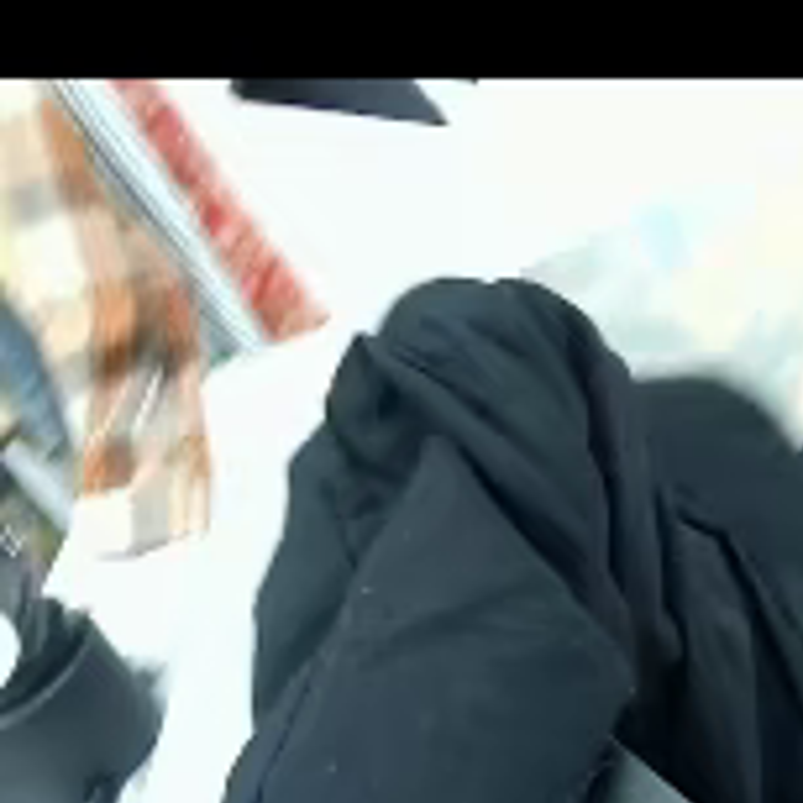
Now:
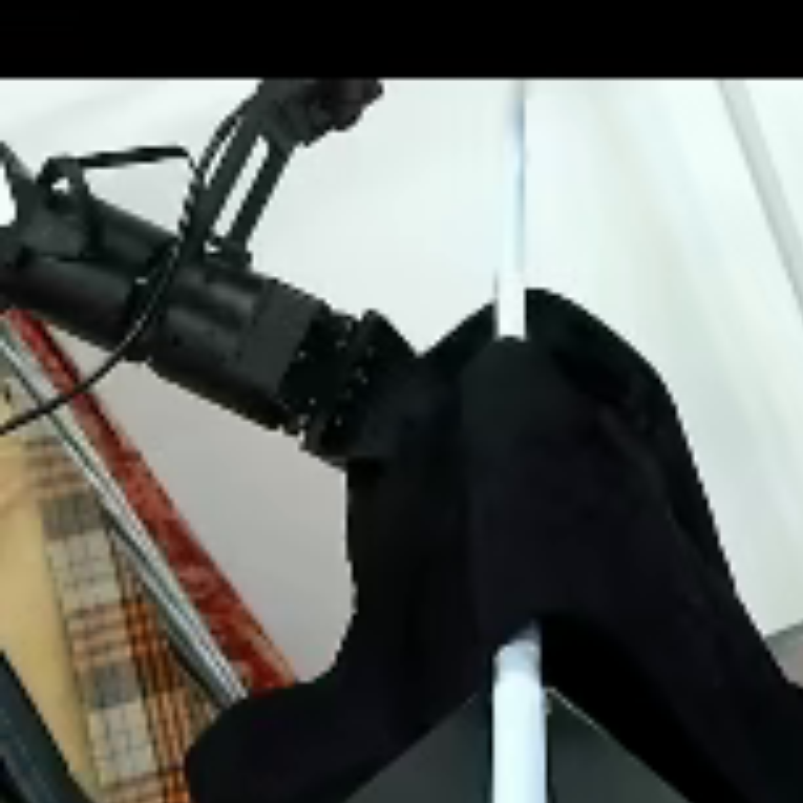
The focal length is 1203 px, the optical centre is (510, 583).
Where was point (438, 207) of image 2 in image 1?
out of view
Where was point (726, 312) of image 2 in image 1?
out of view
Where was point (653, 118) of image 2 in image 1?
out of view
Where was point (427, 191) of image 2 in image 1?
out of view
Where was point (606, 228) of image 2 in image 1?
out of view
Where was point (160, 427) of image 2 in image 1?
out of view
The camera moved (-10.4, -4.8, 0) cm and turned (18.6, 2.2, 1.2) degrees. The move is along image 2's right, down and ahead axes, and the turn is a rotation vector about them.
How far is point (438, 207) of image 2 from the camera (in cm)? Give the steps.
Match in image 1: out of view, so can't triangulate
Estimated depth ≈ 110.2 cm
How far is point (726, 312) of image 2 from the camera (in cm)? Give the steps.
Match in image 1: out of view, so can't triangulate
Estimated depth ≈ 115.2 cm
